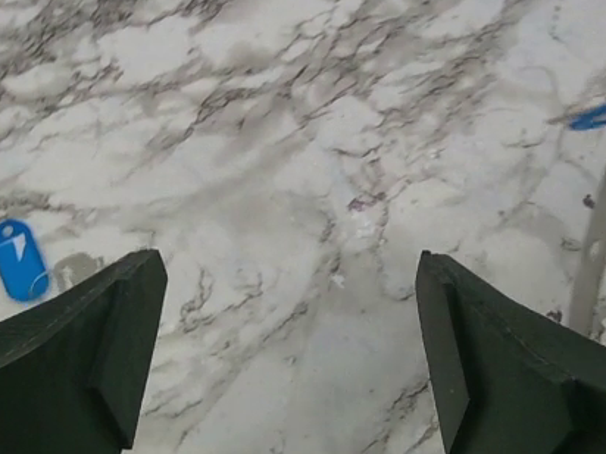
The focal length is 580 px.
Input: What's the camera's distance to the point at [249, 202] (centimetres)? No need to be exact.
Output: about 34 cm
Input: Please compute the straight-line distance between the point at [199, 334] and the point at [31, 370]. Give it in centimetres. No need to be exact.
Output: about 24 cm
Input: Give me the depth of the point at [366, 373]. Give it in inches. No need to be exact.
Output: about 13 in
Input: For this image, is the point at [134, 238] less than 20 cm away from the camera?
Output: no
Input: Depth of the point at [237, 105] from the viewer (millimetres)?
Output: about 353 mm
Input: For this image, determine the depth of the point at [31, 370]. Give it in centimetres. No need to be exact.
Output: about 8 cm
